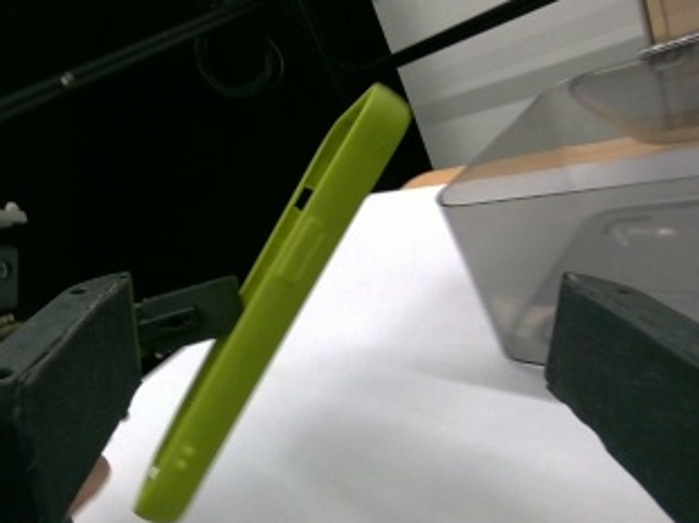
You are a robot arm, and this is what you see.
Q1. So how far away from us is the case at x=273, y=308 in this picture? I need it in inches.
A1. Depth: 6.4 inches.

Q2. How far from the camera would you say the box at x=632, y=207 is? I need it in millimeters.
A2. The camera is 185 millimeters from the box at x=632, y=207.

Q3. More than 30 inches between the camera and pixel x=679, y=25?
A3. yes

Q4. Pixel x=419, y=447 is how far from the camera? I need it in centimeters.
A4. Estimated at 24.7 centimeters.

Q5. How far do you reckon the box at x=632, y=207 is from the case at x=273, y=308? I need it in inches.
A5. Approximately 5.2 inches.

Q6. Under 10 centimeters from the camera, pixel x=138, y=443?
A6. no

